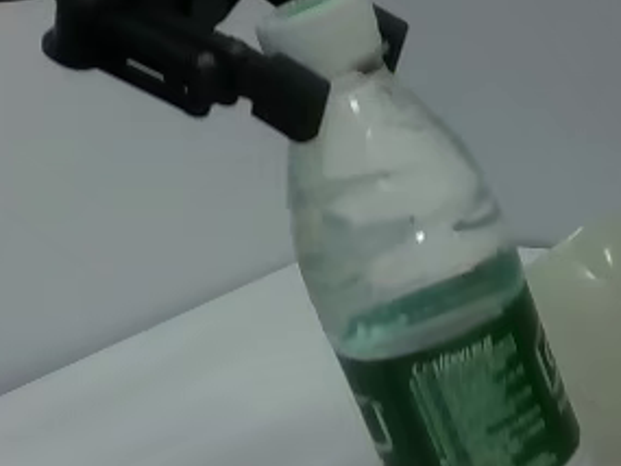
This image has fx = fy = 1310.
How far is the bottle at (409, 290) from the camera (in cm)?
38.6
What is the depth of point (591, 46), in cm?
69.0
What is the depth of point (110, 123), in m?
0.895
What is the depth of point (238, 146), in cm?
93.5
